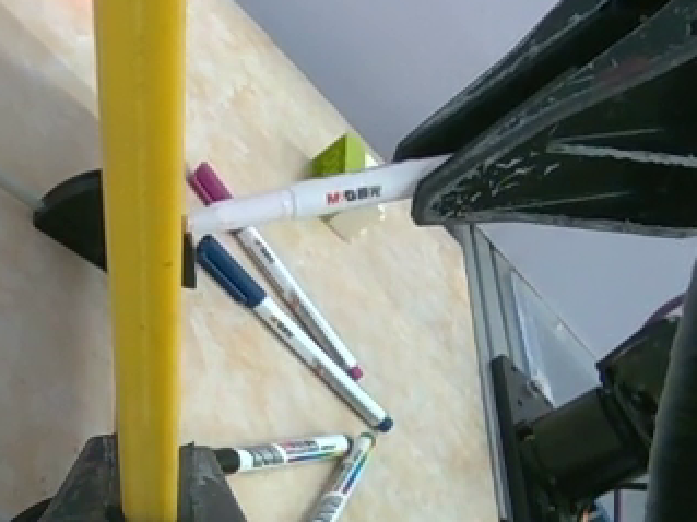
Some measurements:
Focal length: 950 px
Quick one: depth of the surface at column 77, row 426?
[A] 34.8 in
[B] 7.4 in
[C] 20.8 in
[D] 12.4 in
D
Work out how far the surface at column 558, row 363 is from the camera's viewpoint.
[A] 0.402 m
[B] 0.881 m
B
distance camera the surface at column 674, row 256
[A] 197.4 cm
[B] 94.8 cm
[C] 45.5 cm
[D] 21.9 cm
B
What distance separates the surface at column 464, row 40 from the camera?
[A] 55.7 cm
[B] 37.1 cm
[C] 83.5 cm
C
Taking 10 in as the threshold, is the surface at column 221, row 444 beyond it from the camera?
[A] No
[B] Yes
B
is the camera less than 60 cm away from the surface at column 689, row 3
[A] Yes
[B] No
A
